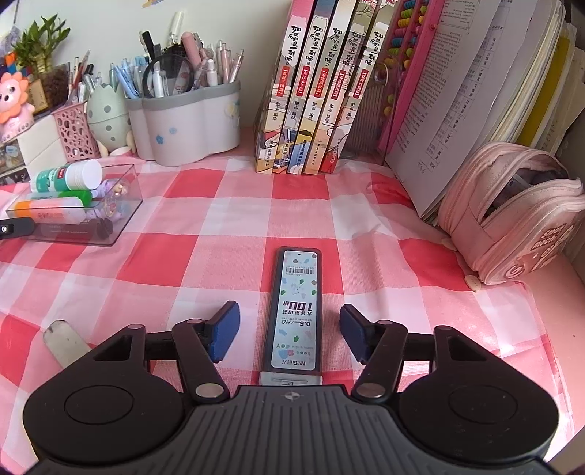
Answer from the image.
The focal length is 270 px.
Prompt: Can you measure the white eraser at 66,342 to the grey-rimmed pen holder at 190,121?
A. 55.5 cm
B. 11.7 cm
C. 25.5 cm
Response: C

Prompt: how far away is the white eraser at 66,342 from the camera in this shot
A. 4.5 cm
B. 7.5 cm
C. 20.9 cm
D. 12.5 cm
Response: D

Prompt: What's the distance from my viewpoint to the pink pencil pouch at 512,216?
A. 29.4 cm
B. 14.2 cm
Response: B

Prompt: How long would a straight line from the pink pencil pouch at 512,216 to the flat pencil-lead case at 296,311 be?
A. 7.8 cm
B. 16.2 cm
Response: B

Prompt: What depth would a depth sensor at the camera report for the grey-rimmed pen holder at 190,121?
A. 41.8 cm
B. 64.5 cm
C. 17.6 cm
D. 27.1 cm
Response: D

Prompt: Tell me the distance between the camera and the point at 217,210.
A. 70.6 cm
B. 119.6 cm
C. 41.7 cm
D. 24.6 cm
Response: D

